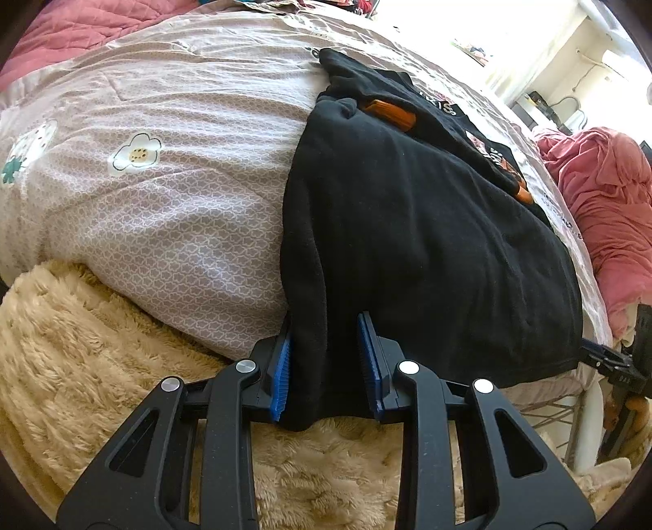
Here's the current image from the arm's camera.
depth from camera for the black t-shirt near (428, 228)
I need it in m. Its depth is about 0.139 m.
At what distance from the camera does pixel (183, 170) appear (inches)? Roughly 4.1 in from the viewpoint.
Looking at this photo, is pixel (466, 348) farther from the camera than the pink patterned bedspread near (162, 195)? yes
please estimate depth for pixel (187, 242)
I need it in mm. The depth is 95 mm.
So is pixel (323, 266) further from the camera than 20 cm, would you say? no
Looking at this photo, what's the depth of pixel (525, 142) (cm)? About 64.8 cm from the camera.
